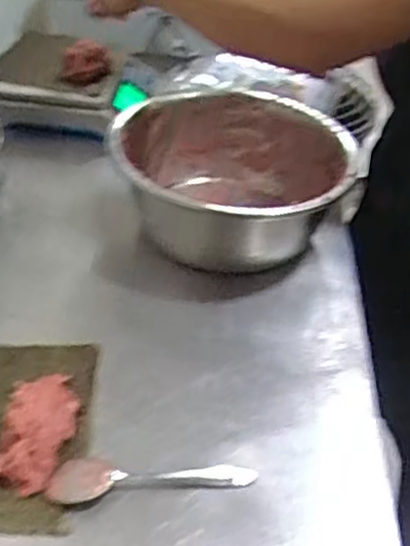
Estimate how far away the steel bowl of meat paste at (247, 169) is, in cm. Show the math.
Edge pixels: (107, 152), (358, 152)
Real span ≈ 31.1 cm
Apparent span = 358 − 107 = 251 px
Focal length ≈ 680 px
Depth = focal length × real span / apparent span = 680 × 31.1 / 251 = 84.3 cm
